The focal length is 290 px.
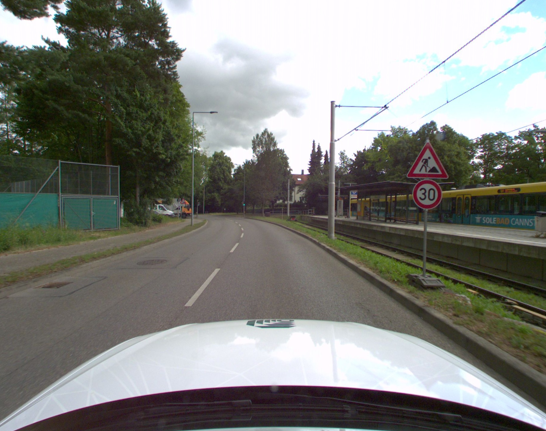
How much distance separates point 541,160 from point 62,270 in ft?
229

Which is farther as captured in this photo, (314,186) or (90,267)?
(314,186)

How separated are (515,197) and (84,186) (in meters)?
37.1

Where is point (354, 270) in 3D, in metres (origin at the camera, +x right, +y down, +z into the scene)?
(2.00, 1.35, 7.27)

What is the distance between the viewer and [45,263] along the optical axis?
7775 mm

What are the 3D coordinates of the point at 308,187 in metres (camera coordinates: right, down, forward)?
(7.31, -5.86, 60.91)

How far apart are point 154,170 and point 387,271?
59.9ft

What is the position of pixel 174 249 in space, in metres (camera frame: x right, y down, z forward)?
(-3.89, 1.33, 11.41)

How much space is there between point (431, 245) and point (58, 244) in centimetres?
1639

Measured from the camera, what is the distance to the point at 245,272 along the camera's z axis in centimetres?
731

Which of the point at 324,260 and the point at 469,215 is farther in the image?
the point at 469,215

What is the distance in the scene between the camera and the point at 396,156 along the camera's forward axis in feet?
143

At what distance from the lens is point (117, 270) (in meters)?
7.56

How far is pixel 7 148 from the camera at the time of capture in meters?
40.4

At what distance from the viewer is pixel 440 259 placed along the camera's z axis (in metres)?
12.2

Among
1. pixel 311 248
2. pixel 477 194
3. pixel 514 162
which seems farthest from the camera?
pixel 514 162

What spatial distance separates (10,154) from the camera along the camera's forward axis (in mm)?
40926

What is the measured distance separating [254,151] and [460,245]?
3863 cm

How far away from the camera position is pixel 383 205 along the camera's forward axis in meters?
24.5

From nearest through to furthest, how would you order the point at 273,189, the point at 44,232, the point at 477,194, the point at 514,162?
the point at 44,232
the point at 477,194
the point at 273,189
the point at 514,162

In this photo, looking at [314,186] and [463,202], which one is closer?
[463,202]

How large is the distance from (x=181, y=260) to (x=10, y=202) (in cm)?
1167

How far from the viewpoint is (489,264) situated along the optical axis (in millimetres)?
10798
